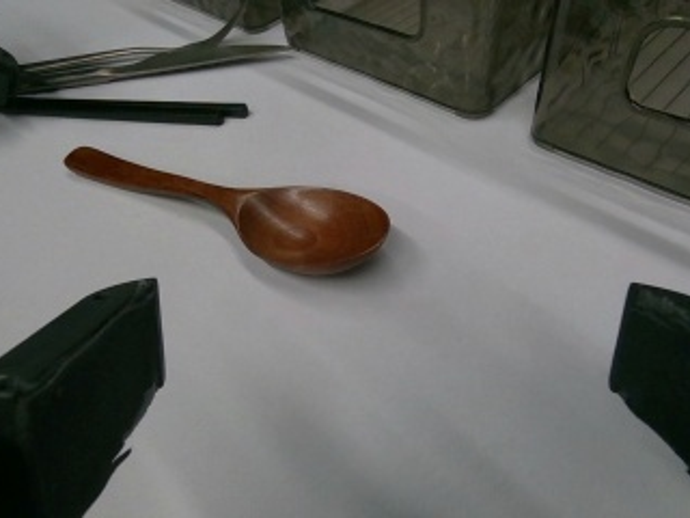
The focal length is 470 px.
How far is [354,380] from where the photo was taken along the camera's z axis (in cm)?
14.5

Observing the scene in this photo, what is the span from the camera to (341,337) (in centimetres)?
15.5

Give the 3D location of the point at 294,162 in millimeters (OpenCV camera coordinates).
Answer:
(-24, -45, 219)

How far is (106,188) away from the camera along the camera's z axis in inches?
8.99

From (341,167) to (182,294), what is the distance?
0.291 ft

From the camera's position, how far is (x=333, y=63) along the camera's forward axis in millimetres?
274

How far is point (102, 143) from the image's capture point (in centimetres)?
25.6

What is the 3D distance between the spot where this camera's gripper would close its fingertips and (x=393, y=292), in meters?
0.053

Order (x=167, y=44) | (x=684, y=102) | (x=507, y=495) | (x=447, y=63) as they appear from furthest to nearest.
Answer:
(x=167, y=44) > (x=447, y=63) > (x=684, y=102) > (x=507, y=495)

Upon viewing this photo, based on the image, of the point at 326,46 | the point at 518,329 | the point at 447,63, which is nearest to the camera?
the point at 518,329

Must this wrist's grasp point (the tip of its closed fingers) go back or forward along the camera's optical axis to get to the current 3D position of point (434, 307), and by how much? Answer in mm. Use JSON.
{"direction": "forward", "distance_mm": 45}

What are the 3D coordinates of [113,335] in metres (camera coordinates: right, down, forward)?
(-0.035, 0.012, 0.070)

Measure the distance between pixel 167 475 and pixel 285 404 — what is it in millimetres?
39

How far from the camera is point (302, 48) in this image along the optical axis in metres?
0.286

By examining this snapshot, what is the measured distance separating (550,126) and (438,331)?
0.110m

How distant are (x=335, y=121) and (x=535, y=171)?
0.099m

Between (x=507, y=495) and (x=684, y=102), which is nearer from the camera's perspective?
(x=507, y=495)

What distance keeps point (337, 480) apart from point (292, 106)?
189mm

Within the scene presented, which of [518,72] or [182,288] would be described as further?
[518,72]

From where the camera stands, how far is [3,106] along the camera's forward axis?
0.292 m

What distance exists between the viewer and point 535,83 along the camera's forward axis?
239 millimetres

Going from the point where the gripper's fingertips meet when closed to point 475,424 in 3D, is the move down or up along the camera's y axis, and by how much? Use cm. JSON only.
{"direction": "down", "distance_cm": 4.0}

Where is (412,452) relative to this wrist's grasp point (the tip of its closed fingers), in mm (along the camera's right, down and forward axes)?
(11, 47, 17)

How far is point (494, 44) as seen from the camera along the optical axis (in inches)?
7.98

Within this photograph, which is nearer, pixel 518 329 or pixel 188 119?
pixel 518 329

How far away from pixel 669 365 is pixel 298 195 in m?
0.138

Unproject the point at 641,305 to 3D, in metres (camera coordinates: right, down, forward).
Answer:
(0.049, 0.008, 0.078)
